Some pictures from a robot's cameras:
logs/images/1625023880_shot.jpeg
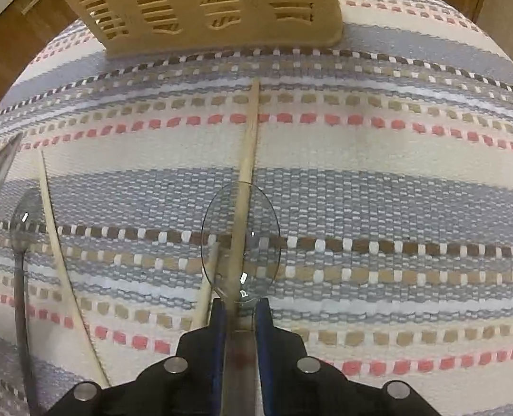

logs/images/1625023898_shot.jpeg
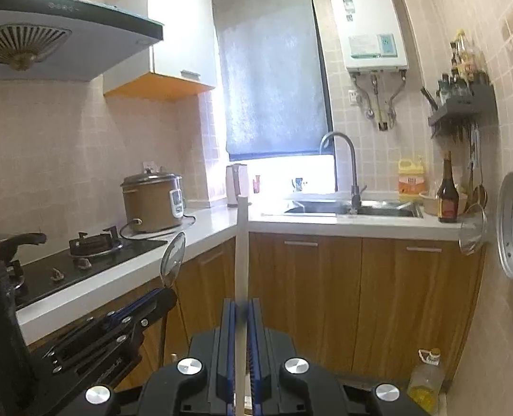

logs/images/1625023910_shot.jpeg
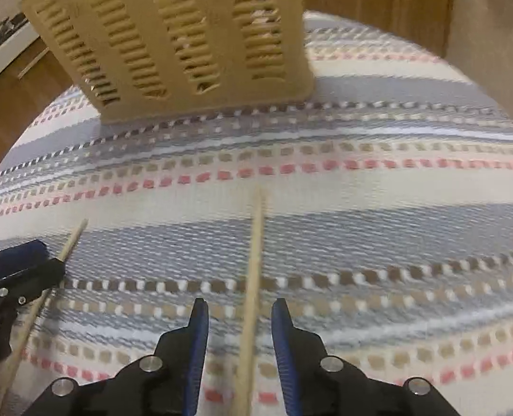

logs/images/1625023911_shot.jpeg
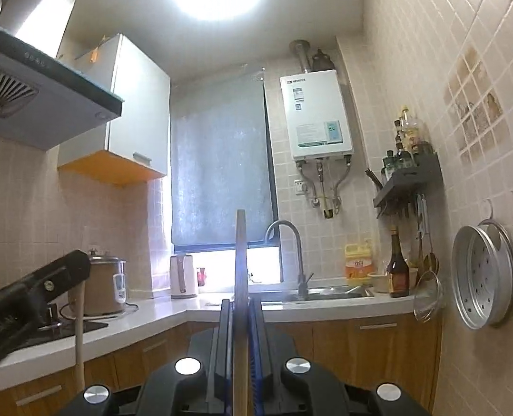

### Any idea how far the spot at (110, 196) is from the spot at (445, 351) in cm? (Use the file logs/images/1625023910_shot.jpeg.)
roughly 22.7 cm

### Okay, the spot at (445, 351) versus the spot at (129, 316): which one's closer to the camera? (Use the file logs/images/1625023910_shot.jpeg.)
the spot at (445, 351)

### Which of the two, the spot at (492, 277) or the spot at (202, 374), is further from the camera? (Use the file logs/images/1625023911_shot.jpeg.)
the spot at (492, 277)

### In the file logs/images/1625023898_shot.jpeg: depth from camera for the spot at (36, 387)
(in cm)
roughly 10.3 cm

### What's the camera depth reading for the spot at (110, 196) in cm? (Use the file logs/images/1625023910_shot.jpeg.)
roughly 18.9 cm

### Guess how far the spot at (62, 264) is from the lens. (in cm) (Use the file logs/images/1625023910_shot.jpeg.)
roughly 15.8 cm

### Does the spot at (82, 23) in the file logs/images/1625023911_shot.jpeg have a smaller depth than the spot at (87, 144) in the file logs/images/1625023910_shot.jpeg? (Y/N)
N

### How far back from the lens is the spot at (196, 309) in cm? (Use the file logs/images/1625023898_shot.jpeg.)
roughly 100.6 cm

